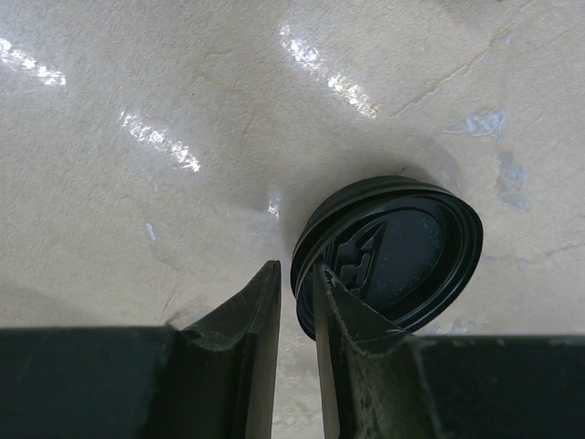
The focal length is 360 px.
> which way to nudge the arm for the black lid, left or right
Right.
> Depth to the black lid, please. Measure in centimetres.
~17.8 cm.
